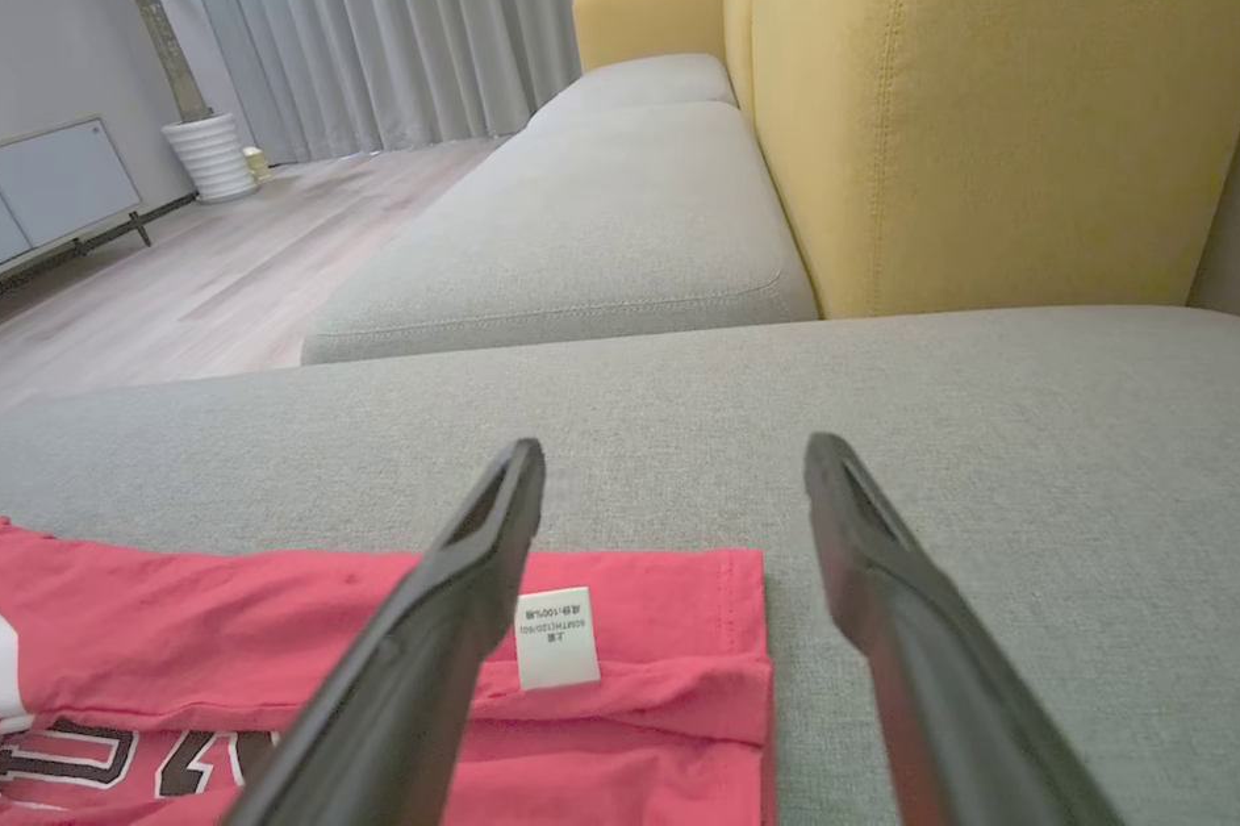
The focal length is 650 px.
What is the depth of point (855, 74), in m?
0.519
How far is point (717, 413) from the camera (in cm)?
36.9
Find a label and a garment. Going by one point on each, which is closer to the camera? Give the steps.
Label: pixel (555, 617), depth ≈ 21.2 cm
Garment: pixel (112, 650), depth ≈ 24.8 cm
Compare the depths: 21.2 < 24.8
Closer: label
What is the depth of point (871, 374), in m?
0.391
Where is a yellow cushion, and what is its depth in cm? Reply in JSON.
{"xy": [1006, 21], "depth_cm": 44.8}
